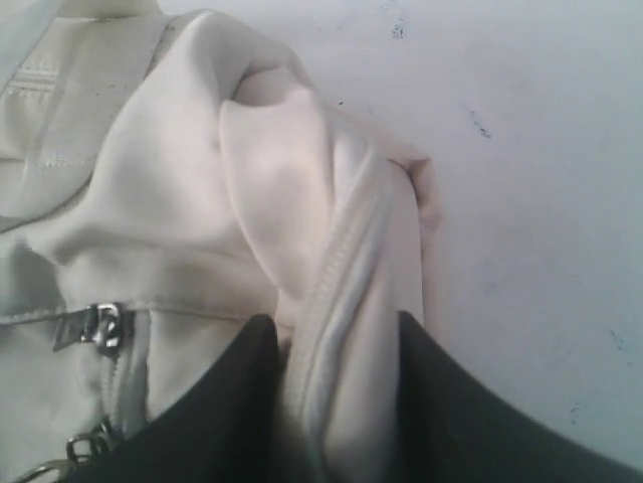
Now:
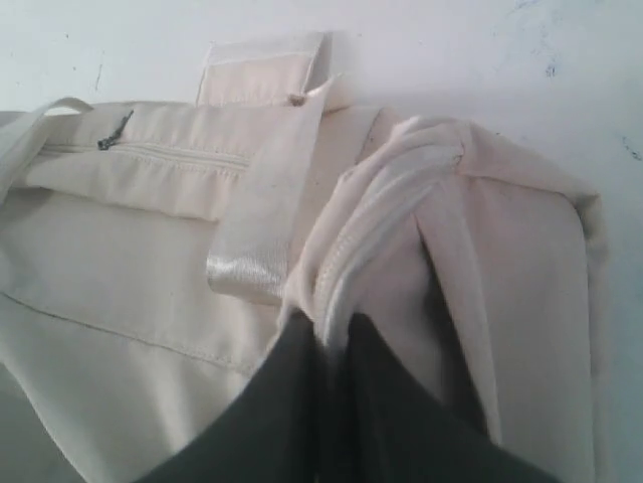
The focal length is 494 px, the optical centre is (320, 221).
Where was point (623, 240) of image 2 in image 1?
[470, 228]
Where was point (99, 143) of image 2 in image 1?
out of view
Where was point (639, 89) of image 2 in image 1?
[488, 56]
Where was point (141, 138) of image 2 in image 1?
out of view
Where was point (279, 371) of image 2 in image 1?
on the gripper
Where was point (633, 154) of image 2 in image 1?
[481, 130]
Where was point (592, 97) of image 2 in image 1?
[440, 63]
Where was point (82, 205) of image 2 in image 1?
out of view
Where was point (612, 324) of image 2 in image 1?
[458, 322]
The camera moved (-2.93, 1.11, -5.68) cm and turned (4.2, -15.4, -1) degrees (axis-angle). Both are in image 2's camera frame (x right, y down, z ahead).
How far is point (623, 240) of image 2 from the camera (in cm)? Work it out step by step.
Same point in image 1: (470, 228)
Lens distortion: small
With the camera's turn undone = (470, 228) rotated by (-4.2, 15.4, 1) degrees = (633, 272)
Shift in y = 272 - 240 = 32 px
Pixels from centre = 272 - 221 = 51 px
Depth = (focal length * move down - pixels from centre * move ahead) / shift = (494 * 1.11 - 51 * (-5.68)) / 32 = (548.34 - (-289.68)) / 32 = 838.02 / 32 = 26.2 cm
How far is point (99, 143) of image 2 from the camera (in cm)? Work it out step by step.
Same point in image 1: out of view, so can't triangulate
Depth by eye ≈ 31.7 cm
